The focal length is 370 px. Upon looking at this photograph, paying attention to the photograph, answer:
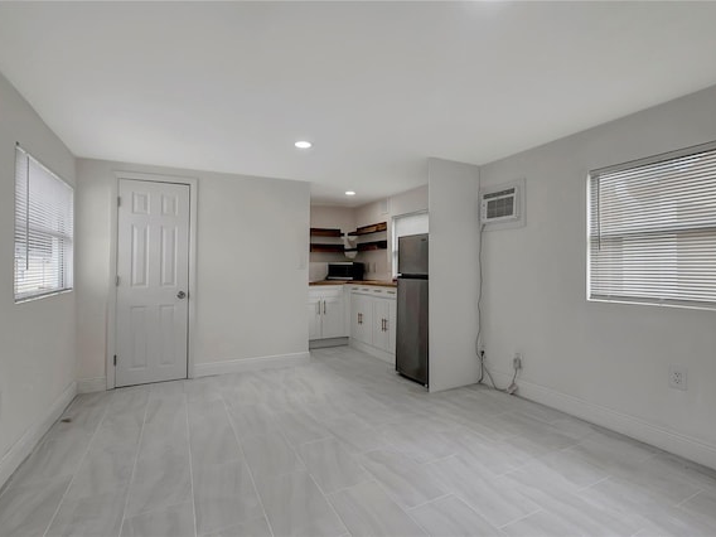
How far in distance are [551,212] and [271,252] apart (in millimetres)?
3040

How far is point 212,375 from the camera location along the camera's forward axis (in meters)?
4.20

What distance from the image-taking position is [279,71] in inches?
81.7

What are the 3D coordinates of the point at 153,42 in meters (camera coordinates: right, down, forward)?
(-0.98, -1.09, 1.81)

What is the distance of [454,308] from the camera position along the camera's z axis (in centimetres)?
377

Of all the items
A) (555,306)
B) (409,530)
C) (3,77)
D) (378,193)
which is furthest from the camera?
(378,193)

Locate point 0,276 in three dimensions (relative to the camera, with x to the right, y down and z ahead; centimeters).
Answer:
(-196, 4, 208)

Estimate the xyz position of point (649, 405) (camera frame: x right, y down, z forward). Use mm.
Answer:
(2002, 938, 2511)

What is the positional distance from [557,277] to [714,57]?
1722 mm

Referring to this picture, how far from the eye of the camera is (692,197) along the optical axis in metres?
2.35

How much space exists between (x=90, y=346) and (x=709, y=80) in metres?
5.27

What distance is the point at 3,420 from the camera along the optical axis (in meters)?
2.13

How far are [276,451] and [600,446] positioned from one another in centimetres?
217

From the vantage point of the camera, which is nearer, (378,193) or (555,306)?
(555,306)

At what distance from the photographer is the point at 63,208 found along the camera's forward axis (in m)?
3.30

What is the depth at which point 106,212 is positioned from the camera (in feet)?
12.3

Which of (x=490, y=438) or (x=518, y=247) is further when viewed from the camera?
(x=518, y=247)

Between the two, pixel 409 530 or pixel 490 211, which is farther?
pixel 490 211

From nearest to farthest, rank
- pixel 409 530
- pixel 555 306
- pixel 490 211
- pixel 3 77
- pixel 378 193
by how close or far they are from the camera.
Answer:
1. pixel 409 530
2. pixel 3 77
3. pixel 555 306
4. pixel 490 211
5. pixel 378 193

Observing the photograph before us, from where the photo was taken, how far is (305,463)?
2312 millimetres

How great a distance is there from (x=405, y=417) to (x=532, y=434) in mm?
948

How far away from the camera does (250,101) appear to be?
7.99 feet

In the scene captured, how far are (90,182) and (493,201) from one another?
13.2 feet
